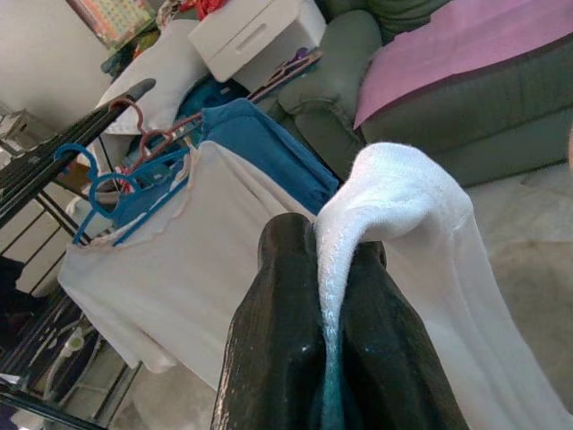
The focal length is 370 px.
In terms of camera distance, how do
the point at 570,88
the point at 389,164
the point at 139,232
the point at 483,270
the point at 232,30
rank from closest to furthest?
the point at 389,164
the point at 483,270
the point at 139,232
the point at 570,88
the point at 232,30

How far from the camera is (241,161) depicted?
0.661 meters

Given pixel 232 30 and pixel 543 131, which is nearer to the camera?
pixel 543 131

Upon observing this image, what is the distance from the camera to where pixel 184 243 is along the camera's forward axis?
681 mm

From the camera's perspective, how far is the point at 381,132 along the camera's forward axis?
975 mm

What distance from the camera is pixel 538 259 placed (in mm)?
865

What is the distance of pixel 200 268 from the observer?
0.701 metres

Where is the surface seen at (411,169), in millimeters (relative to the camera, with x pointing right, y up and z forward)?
(30, 11, 87)

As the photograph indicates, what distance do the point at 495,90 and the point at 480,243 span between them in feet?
2.883

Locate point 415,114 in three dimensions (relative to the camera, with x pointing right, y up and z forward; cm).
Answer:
(32.2, 25.5, 90.7)

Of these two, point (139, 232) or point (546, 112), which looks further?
point (546, 112)

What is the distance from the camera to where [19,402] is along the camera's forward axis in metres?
0.865

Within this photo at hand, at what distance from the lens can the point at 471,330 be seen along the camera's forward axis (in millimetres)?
125

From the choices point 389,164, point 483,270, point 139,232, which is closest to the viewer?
point 389,164

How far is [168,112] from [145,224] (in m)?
0.668

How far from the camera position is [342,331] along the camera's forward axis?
6.1 cm

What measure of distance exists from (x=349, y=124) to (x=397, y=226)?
3.327 feet

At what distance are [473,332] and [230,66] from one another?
4.180ft

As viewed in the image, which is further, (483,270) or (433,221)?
(483,270)

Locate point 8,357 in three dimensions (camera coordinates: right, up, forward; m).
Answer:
(-0.928, -0.475, 1.181)

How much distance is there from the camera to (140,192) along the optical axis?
2.124 feet

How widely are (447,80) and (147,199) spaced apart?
2.318ft
